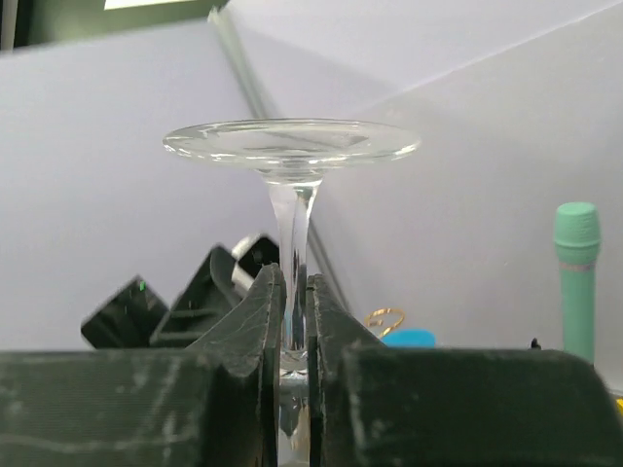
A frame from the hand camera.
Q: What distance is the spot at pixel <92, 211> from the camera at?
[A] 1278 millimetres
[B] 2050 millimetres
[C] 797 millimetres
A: [C]
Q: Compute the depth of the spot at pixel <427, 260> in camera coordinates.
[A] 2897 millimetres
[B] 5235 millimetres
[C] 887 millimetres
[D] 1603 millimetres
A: [C]
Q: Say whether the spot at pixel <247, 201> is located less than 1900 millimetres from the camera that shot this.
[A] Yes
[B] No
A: [A]
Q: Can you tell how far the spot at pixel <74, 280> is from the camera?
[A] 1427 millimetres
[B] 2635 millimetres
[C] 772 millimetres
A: [C]
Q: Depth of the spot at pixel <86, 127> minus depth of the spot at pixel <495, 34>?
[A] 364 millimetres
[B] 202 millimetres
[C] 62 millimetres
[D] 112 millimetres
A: [B]
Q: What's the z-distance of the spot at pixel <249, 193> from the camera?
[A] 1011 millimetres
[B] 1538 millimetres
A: [A]
